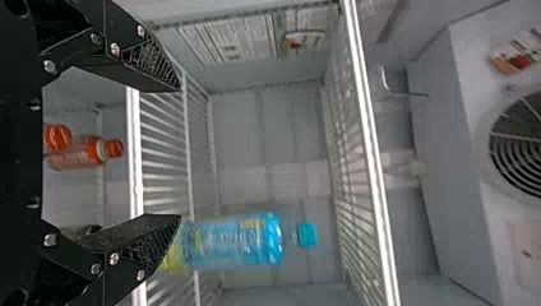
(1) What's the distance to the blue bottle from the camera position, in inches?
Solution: 13.3 inches.
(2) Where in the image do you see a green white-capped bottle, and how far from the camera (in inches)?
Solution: This image doesn't seem to have a green white-capped bottle in it.
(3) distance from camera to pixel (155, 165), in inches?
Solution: 15.3 inches.
